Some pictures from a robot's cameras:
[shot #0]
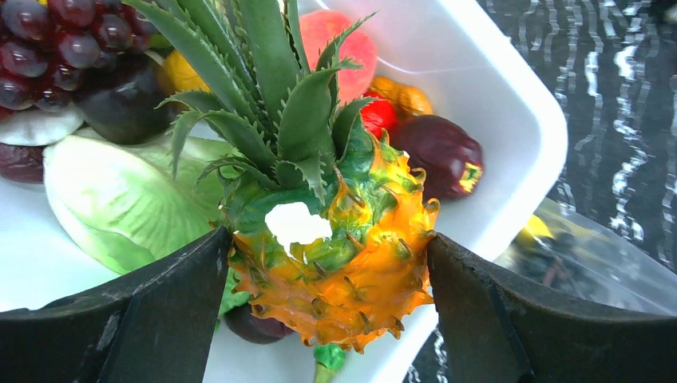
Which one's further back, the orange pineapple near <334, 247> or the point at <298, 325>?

The point at <298, 325>

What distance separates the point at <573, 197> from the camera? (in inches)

16.7 inches

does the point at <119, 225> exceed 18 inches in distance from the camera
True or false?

False

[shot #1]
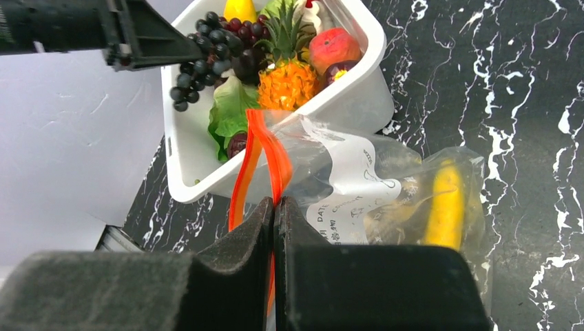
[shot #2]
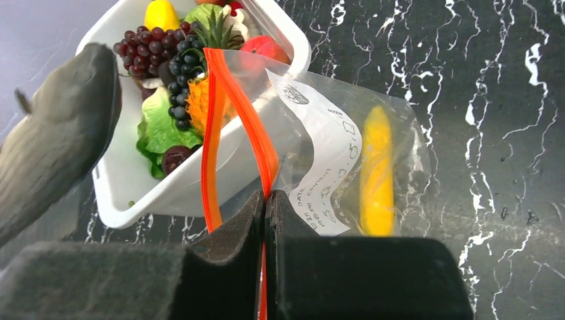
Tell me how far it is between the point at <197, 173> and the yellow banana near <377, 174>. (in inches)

7.9 inches

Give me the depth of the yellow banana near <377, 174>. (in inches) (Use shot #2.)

12.8 inches

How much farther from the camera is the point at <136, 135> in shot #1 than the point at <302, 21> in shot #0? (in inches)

19.0 inches

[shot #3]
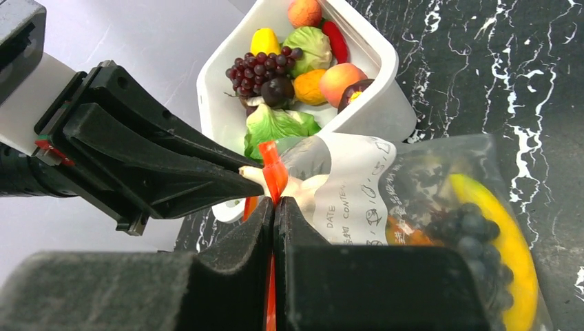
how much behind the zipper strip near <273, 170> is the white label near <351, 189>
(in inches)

1.1 inches

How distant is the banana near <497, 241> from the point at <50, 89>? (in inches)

14.5 inches

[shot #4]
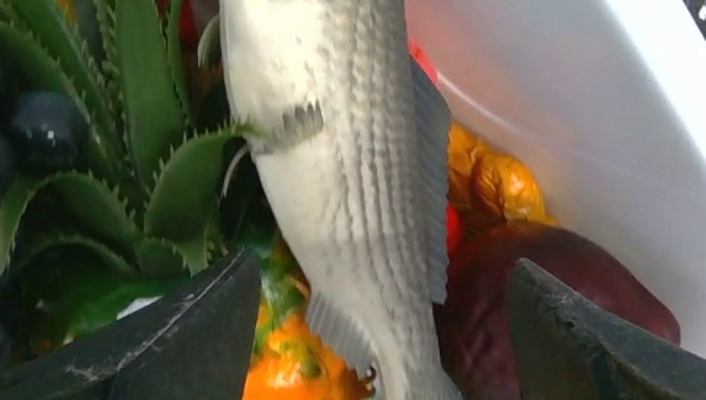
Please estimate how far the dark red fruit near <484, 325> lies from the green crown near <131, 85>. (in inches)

4.9 inches

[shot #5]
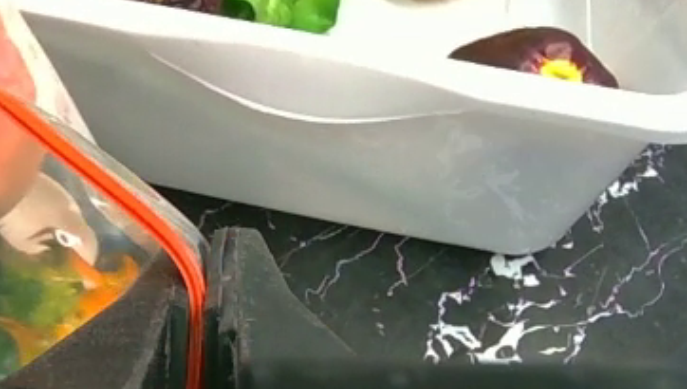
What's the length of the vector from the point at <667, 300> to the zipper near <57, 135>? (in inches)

13.8 inches

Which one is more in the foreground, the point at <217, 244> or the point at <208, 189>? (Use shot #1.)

The point at <217, 244>

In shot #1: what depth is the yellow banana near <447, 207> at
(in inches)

12.3 inches

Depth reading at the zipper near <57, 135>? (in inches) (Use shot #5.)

5.4 inches

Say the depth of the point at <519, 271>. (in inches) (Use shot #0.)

16.3 inches

